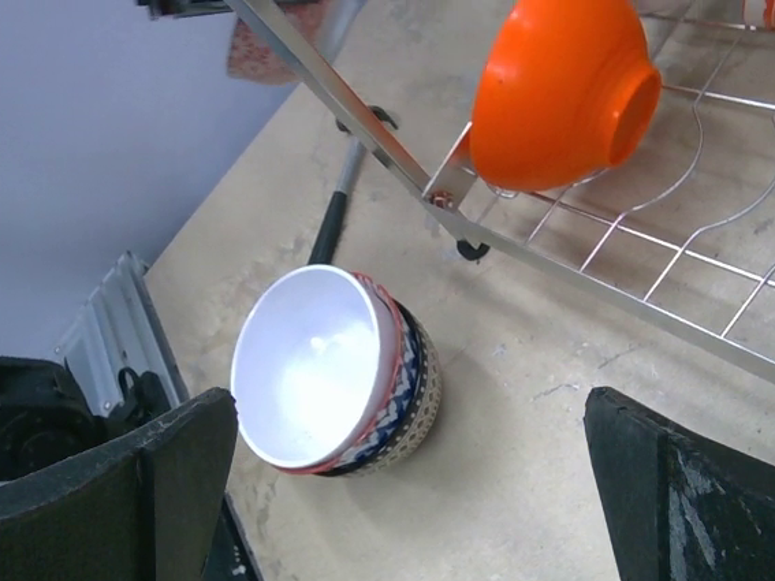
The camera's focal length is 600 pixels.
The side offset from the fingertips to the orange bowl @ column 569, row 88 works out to 7cm to the right.
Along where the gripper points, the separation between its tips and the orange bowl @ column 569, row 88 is 17cm.
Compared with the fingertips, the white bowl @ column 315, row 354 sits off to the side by 6cm to the left.
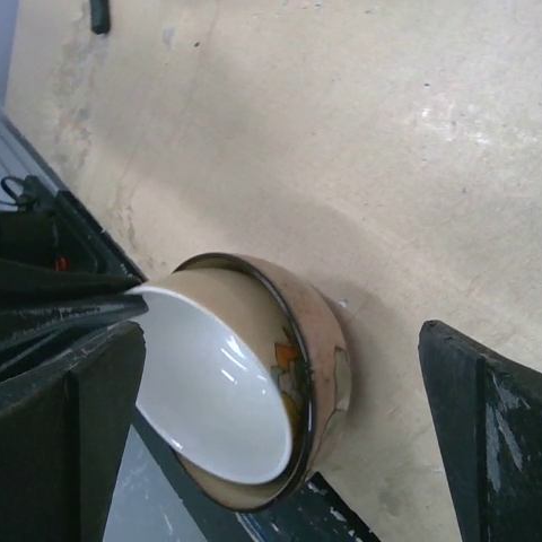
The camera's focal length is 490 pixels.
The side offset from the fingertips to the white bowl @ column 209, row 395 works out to 4cm to the left.
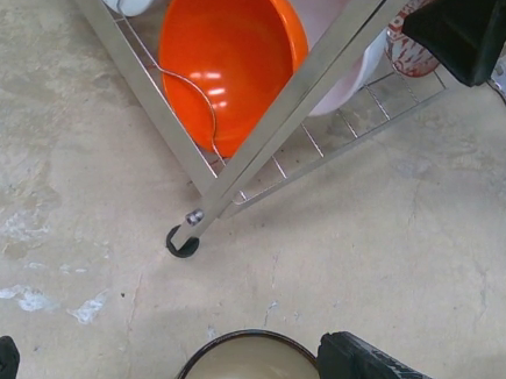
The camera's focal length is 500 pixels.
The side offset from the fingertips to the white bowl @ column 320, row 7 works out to 8cm to the right.
